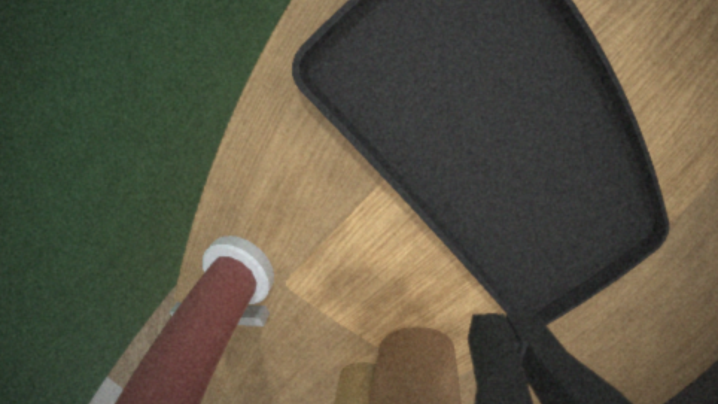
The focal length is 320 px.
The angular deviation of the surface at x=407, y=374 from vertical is 1°.
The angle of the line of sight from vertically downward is 28°.
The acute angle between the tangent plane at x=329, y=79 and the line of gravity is 90°.
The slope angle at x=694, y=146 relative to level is 0°.
